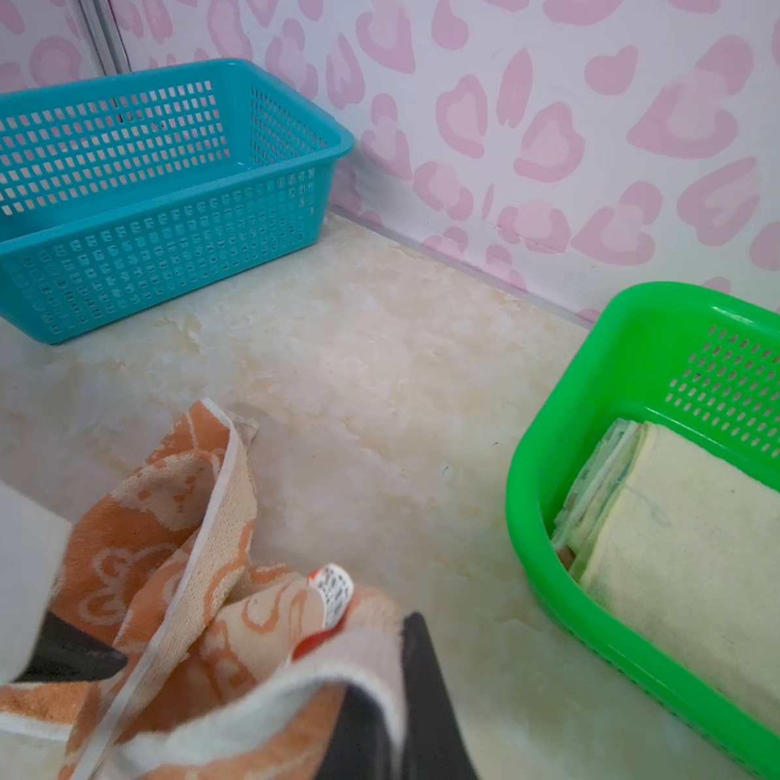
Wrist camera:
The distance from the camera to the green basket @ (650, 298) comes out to 31.5 cm.
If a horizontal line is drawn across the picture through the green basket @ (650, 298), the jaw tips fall below it.
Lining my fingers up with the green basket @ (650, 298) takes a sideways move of 19.0 cm to the right.
